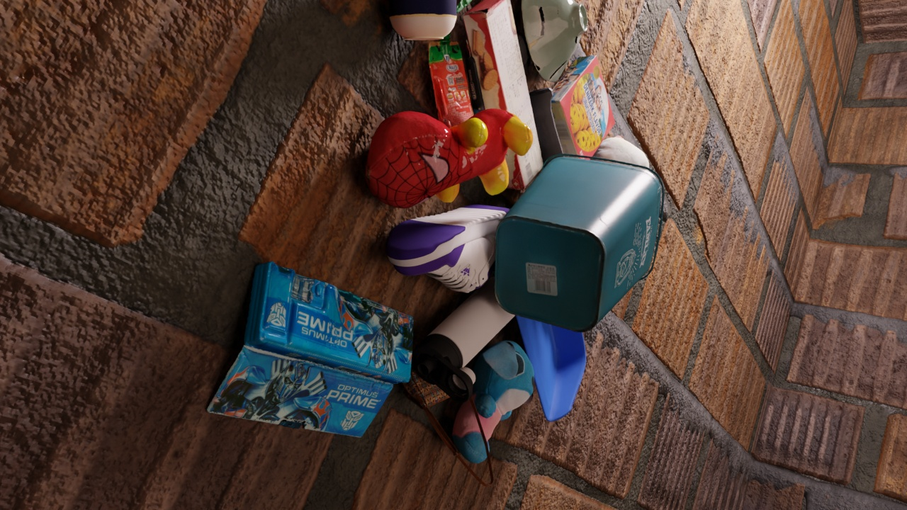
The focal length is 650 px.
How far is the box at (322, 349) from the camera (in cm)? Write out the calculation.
Edges: (246, 322), (410, 378)
Real size parallel to the image plane ≈ 20.2 cm
Size in pixels = √((410 - 246)² + (378 - 322)²) = 173 px
Depth = focal length · real size / size in pixels = 650 · 20.2 / 173 = 75.9 cm
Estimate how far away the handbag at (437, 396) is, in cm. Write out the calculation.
Edges: (412, 371), (494, 482)
Real size parallel to the image plane ≈ 18.8 cm
Size in pixels = √((494 - 412)² + (482 - 371)²) = 138 px
Depth = focal length · real size / size in pixels = 650 · 18.8 / 138 = 88.6 cm
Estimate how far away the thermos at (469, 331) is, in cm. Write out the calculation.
Edges: (492, 280), (427, 382)
Real size parallel to the image plane ≈ 17.1 cm
Size in pixels = √((492 - 427)² + (382 - 280)²) = 121 px
Depth = focal length · real size / size in pixels = 650 · 17.1 / 121 = 91.9 cm
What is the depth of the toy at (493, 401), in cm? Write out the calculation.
Edges: (523, 349), (454, 444)
Real size parallel to the image plane ≈ 18.1 cm
Size in pixels = √((523 - 454)² + (444 - 349)²) = 117 px
Depth = focal length · real size / size in pixels = 650 · 18.1 / 117 = 100.6 cm
